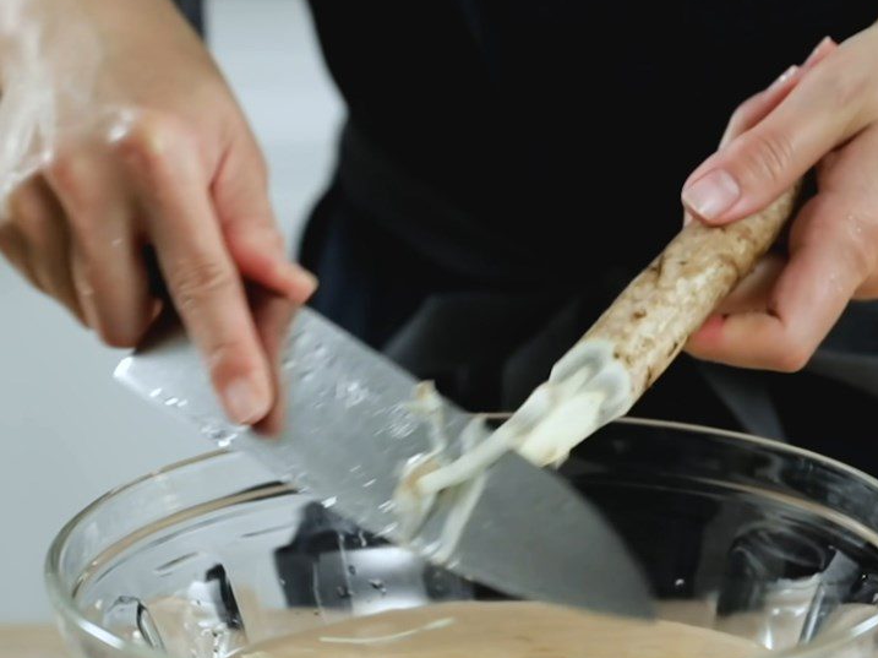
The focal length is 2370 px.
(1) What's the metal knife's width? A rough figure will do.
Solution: 44mm wide.
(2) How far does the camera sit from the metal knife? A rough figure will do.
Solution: 703mm.
